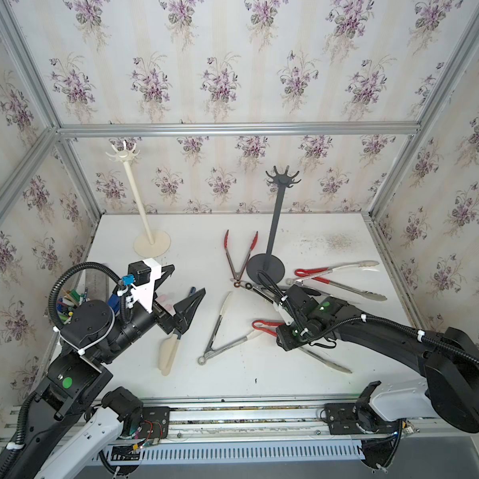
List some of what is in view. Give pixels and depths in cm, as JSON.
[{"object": "cream tipped steel tongs", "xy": [209, 351], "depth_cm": 85.1}, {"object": "white tipped tongs at right", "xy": [361, 265], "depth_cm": 106.7}, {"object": "red tipped steel tongs", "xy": [237, 275], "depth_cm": 102.4}, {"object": "cream utensil rack stand", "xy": [150, 244], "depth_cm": 111.8}]
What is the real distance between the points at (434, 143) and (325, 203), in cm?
42.5
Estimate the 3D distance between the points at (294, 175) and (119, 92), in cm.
60.0
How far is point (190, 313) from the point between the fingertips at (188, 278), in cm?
7.3
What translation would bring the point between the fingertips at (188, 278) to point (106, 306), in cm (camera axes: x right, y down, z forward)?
-10.3, 2.3, -14.9
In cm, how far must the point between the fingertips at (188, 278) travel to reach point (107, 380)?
22.2
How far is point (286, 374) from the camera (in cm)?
83.6
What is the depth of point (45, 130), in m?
0.916
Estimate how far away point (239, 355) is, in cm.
86.2
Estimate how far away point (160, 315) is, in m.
0.501
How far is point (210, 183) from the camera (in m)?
1.173
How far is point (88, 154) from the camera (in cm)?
105.6
